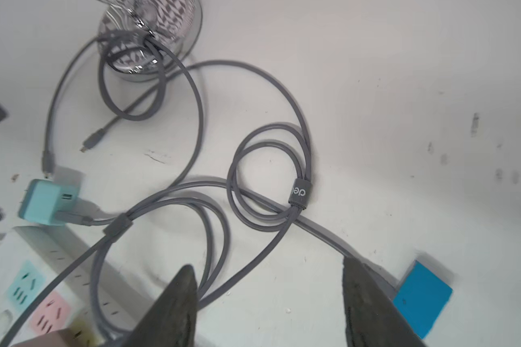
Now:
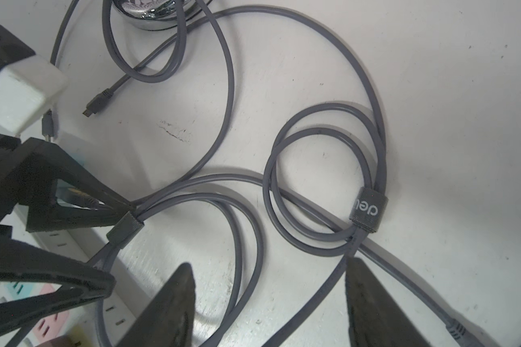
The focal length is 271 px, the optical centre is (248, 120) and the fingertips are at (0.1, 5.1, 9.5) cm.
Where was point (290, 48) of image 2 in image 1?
[243, 89]
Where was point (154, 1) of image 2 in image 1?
[136, 60]
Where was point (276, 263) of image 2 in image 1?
[237, 241]
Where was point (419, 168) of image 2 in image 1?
[333, 163]
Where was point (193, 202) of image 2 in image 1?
[172, 206]
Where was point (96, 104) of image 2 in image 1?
[91, 141]
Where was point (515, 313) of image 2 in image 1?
[399, 250]
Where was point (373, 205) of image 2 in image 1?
[302, 188]
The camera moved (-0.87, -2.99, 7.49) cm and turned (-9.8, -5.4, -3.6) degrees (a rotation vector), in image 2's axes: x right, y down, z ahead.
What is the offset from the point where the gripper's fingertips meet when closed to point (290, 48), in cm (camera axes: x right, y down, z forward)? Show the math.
Match in image 1: (243, 89)
Lens distortion: small
Without the rotation = (243, 89) rotated by (9.8, 5.4, 3.6) degrees = (272, 41)
Parallax in x = 272 - 290 = -18 px
Pixels from centre = 272 - 248 = 24 px
Depth = (focal length * move right - pixels from centre * move ahead) / parallax = (271 * (-0.87) - 24 * 7.49) / (-18) = (-235.77 - 179.76) / (-18) = -415.53 / (-18) = 23.1 cm
Right of the camera ~ 3.6 cm
Down from the camera ~ -5.8 cm
From the fingertips = (right, down, depth) - fingertips = (3.6, -5.8, 23.1) - (0.1, 5.1, 9.5) = (3.5, -10.9, 13.6) cm
Between the fingers? no
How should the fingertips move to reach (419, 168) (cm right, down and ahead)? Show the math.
Match in image 1: (333, 163)
Lens distortion: small
Without the rotation = (333, 163) rotated by (9.8, 5.4, 3.6) degrees = (359, 123)
Parallax in x = 359 - 419 = -60 px
Pixels from centre = 359 - 248 = 111 px
Depth = (focal length * move right - pixels from centre * move ahead) / parallax = (271 * (-0.87) - 111 * 7.49) / (-60) = (-235.77 - 831.39) / (-60) = -1067.16 / (-60) = 17.8 cm
Right of the camera ~ 11.2 cm
Down from the camera ~ 2.9 cm
From the fingertips = (right, down, depth) - fingertips = (11.2, 2.9, 17.8) - (0.1, 5.1, 9.5) = (11.1, -2.2, 8.3) cm
Between the fingers? no
